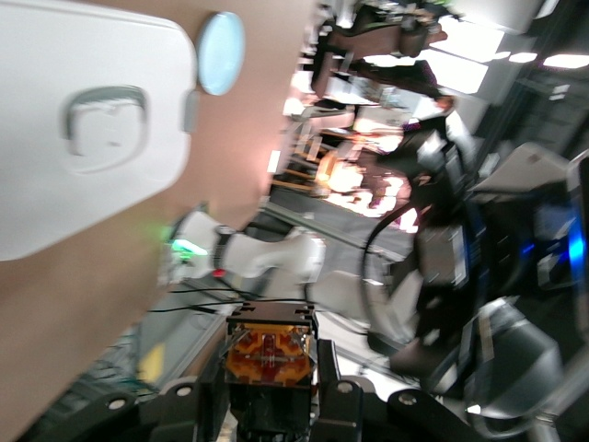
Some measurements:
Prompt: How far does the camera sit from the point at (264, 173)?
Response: About 156.5 cm.

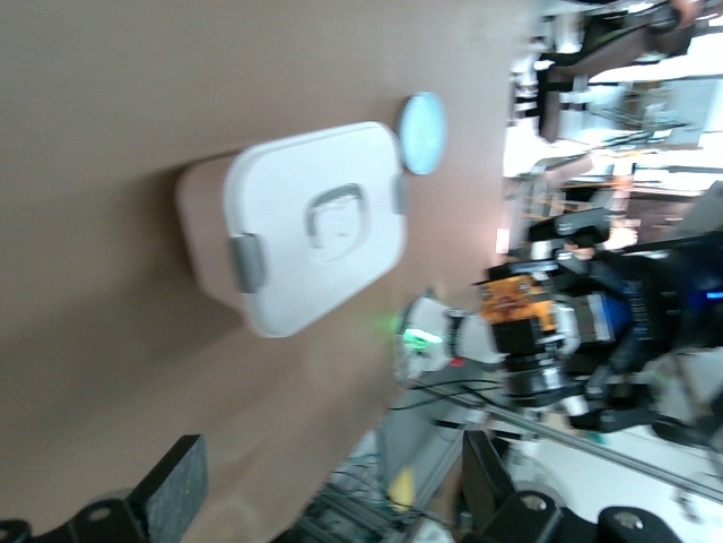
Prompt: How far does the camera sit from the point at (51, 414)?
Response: About 49.4 cm.

